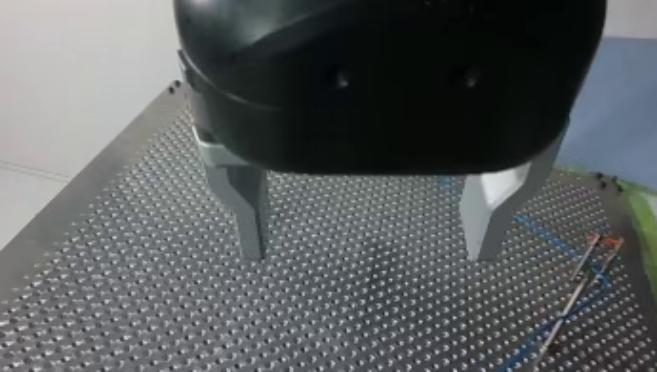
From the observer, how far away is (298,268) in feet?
2.333

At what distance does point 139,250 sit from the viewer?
692 mm

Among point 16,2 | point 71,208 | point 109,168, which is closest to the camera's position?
point 71,208

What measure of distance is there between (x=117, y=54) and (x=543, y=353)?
1378 millimetres

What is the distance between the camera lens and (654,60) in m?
1.317

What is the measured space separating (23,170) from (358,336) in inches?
64.85

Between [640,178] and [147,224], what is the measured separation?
2.877 ft

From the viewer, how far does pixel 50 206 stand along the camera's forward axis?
734 mm

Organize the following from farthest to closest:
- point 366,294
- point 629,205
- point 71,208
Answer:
point 629,205, point 71,208, point 366,294

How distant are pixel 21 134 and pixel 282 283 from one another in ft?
4.841

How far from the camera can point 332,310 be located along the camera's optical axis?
0.662 meters

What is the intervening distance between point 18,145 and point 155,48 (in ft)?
2.070

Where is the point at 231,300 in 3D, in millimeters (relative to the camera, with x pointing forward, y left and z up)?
(648, 110, -129)

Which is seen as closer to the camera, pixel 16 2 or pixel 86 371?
pixel 86 371

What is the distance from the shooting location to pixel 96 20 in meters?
1.562

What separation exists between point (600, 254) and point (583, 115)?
0.458 metres

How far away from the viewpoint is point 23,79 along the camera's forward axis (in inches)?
67.18

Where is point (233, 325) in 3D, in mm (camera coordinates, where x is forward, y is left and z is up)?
(618, 103, -150)

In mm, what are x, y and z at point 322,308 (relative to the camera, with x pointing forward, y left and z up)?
(661, 7, -141)

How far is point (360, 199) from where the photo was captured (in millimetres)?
860

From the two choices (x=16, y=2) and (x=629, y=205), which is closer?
(x=629, y=205)

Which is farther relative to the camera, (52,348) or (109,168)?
(109,168)

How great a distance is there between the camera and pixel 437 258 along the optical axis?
2.534 ft
